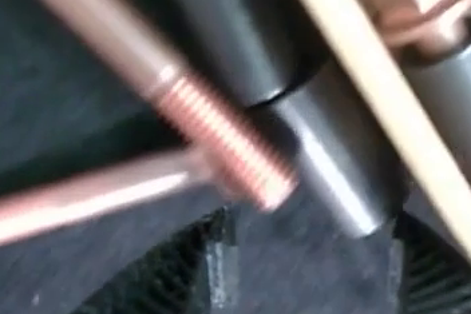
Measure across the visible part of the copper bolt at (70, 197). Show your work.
True span ≈ 1.0 cm
Opposite edges: (65, 180), (78, 223)
Apparent span = √((78 − 65)² + (223 − 180)²) = 45 px
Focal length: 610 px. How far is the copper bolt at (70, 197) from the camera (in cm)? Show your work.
Distance from the camera = focal length × true span ÷ apparent span = 610 × 1.0 ÷ 45 = 13.6 cm
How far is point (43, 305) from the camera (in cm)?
15.6
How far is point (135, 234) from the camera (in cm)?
14.9
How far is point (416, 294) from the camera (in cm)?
10.4
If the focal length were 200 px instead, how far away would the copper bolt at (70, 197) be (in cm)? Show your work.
Distance from the camera = focal length × true span ÷ apparent span = 200 × 1.0 ÷ 45 = 4.4 cm
